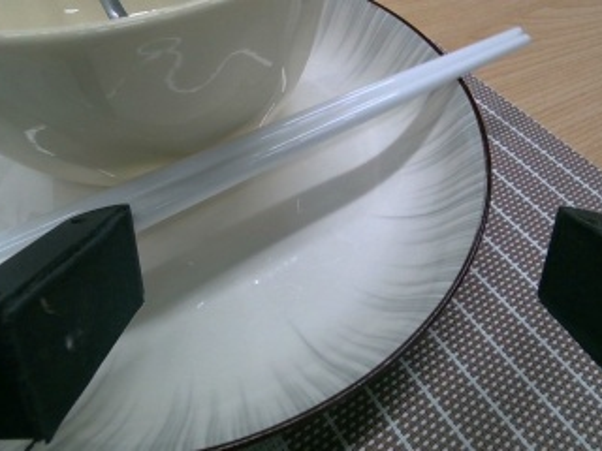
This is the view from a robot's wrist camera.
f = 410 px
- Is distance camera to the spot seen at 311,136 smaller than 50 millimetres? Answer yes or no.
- No
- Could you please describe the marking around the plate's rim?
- Grey brushed streaks and a dark brown edge
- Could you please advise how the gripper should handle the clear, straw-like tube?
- Grip it gently so that the thin tube isn't crushed or bent.
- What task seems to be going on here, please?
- The gripper seems to be reaching toward the tableware, perhaps to pick up or place the translucent tube.
